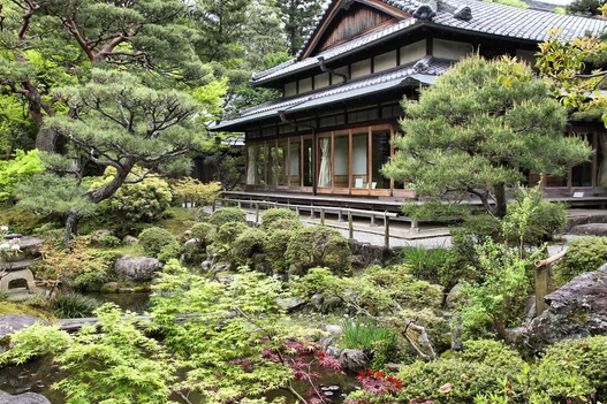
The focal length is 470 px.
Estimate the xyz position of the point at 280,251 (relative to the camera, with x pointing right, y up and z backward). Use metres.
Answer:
(-0.46, -0.99, -9.48)

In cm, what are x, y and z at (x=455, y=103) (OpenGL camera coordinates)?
(237, 154, -735)

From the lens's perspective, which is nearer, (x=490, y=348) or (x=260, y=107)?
(x=490, y=348)

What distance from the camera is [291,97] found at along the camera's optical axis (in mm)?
19635

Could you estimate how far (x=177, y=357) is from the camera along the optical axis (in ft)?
15.1

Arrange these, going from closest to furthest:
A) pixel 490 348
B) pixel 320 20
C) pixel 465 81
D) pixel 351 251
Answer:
pixel 490 348 < pixel 465 81 < pixel 351 251 < pixel 320 20

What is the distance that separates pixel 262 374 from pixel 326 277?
273 centimetres

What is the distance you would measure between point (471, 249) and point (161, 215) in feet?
35.8

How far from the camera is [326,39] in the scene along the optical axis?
1889 centimetres

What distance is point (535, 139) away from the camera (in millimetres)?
7148

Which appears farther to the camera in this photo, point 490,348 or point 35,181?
point 35,181

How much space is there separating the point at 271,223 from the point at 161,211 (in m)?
5.56

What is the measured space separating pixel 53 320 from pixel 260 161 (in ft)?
44.2

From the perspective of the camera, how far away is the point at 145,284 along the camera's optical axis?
34.4 ft

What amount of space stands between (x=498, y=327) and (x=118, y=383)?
4.14 metres

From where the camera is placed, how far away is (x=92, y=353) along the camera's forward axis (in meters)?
3.75

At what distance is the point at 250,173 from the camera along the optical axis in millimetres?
20986

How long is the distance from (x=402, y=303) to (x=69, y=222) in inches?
363

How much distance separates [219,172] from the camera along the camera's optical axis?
2387 centimetres

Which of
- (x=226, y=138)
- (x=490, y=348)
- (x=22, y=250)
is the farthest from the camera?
(x=226, y=138)

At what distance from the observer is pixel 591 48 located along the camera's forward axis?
12.5 feet

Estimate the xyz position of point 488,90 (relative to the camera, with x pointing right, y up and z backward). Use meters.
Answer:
(2.83, 1.70, -7.18)

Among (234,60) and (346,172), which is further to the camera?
(234,60)
